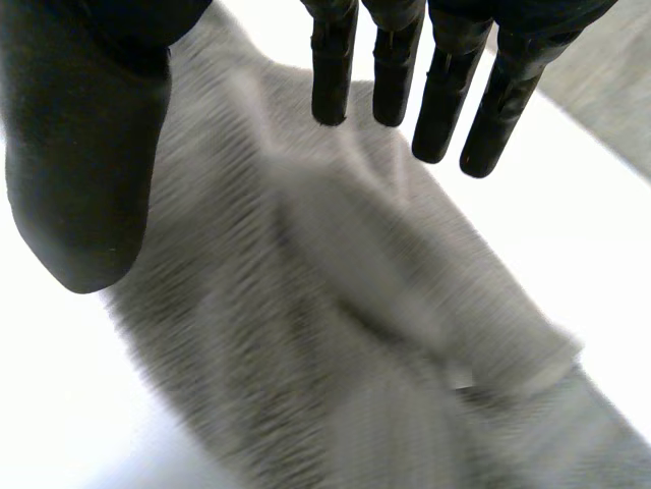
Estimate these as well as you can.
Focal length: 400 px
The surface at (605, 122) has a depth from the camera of 568 millimeters.
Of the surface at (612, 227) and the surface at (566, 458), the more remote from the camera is the surface at (612, 227).
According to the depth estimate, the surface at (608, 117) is 563 millimeters from the camera.
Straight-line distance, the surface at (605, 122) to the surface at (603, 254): 271 millimeters.
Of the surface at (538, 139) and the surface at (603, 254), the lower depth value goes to the surface at (603, 254).
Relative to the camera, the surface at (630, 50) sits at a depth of 531 millimeters.
